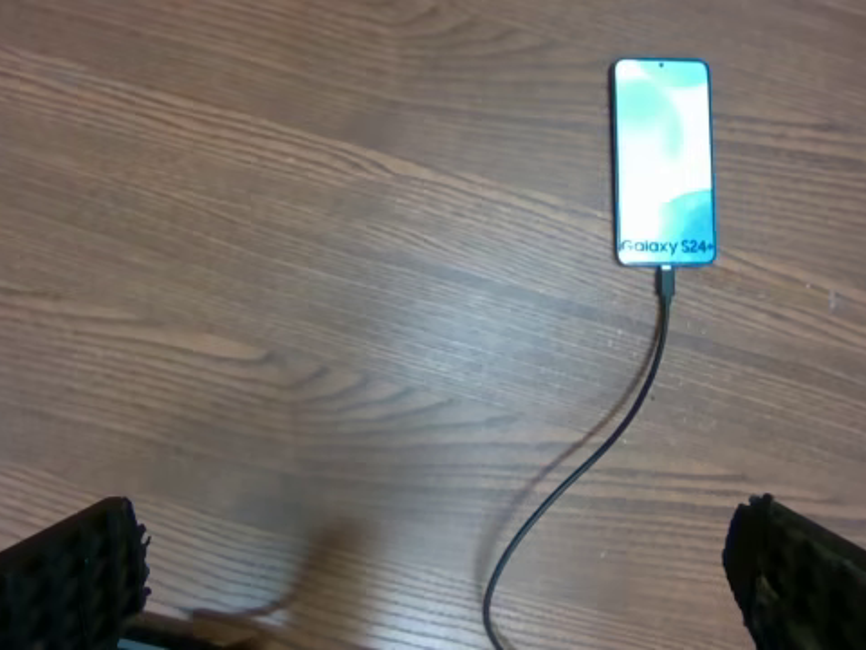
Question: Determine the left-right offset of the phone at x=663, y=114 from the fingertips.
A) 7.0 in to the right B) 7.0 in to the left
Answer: A

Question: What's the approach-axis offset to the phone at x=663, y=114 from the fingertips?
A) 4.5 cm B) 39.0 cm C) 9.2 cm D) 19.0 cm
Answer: B

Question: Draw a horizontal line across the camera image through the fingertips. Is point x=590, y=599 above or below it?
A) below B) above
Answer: A

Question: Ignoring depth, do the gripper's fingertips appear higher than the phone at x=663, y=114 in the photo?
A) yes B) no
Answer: B

